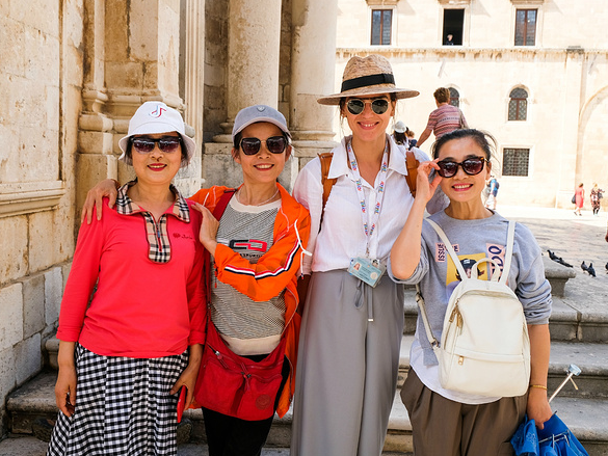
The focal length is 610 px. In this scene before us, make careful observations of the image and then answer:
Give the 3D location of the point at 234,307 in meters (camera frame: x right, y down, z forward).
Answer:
(-0.28, 0.32, 2.47)

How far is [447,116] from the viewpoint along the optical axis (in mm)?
6672

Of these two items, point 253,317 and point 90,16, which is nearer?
point 253,317

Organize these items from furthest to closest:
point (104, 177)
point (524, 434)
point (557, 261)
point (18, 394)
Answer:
1. point (557, 261)
2. point (104, 177)
3. point (18, 394)
4. point (524, 434)

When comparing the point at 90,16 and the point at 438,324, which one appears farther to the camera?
the point at 90,16

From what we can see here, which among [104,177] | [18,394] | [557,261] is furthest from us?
[557,261]

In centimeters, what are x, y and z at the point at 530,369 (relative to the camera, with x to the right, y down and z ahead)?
(86, 54, 237)

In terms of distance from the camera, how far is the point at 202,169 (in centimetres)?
714

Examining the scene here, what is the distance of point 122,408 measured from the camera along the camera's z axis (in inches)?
90.6

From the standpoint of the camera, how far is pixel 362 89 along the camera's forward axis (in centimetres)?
258

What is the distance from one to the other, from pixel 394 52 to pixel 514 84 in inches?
241

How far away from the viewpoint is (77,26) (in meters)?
4.29

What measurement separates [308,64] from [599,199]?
2478cm

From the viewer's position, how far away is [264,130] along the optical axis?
2.48 m

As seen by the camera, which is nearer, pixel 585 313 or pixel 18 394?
pixel 18 394

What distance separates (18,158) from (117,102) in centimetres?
123

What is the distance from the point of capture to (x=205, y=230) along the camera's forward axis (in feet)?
7.90

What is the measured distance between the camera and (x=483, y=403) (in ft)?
7.66

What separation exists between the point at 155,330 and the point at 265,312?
0.44 m

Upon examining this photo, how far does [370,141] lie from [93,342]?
1.40 m

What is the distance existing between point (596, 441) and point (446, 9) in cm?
3040

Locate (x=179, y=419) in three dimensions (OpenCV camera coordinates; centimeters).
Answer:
(-51, 78, 248)

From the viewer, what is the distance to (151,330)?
2335mm
